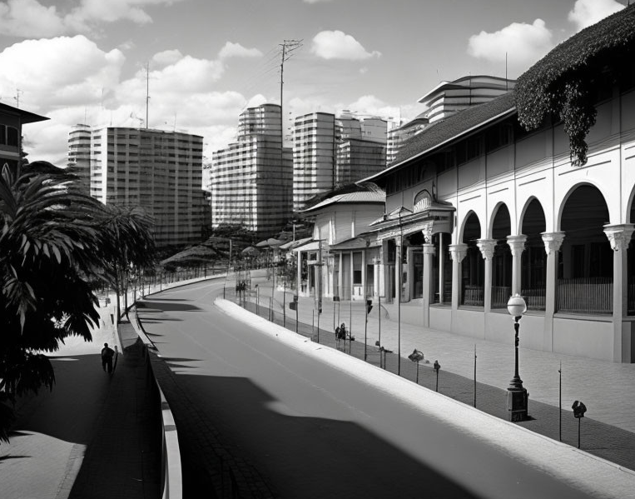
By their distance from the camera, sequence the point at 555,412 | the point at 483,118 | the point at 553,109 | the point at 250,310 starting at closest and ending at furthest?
the point at 555,412 → the point at 553,109 → the point at 483,118 → the point at 250,310

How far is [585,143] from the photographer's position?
23447 mm

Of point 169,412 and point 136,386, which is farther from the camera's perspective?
point 136,386

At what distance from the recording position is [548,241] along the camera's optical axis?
26.7m

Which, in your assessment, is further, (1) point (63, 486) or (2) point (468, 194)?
(2) point (468, 194)

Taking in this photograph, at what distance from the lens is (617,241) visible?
2293 centimetres

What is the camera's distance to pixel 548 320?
2693 centimetres

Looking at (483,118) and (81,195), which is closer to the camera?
(81,195)

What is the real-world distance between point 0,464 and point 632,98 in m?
20.5

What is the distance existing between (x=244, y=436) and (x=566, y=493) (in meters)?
7.35

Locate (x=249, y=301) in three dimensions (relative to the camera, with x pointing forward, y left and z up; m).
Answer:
(56.98, 5.49, -4.16)

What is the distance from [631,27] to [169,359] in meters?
20.8

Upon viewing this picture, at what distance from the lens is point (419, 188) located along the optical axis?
41866 mm

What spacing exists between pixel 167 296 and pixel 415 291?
34.2m

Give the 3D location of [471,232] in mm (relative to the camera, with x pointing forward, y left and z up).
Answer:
(40437, -8819, 951)

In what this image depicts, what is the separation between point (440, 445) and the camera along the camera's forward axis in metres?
15.0

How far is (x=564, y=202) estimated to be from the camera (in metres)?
26.5

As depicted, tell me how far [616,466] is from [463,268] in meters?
32.3

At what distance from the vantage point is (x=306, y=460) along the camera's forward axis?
1414 cm

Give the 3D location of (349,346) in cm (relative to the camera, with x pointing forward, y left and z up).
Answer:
(2871, -129, -393)

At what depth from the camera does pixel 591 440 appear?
46.9 feet

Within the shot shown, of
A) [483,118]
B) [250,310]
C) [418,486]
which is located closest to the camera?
[418,486]

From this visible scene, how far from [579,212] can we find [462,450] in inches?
783
